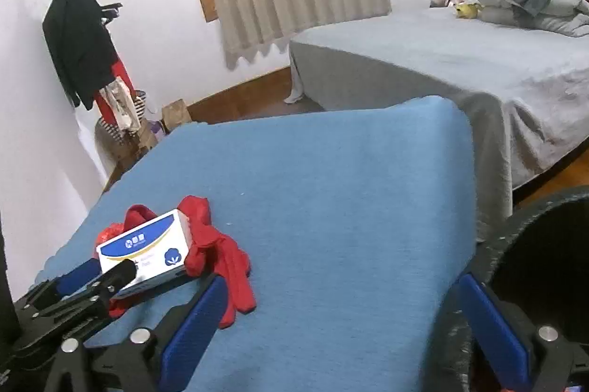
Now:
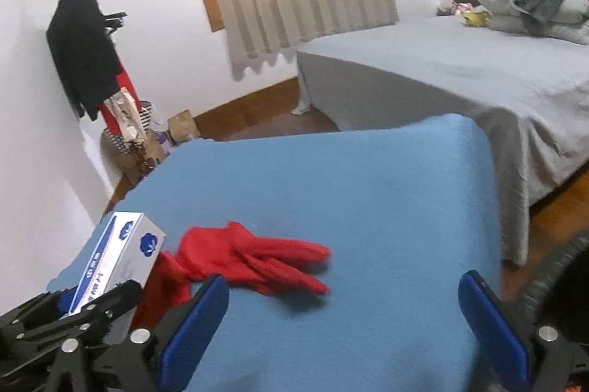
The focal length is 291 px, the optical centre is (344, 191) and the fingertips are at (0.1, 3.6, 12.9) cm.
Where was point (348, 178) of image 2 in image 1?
[328, 153]
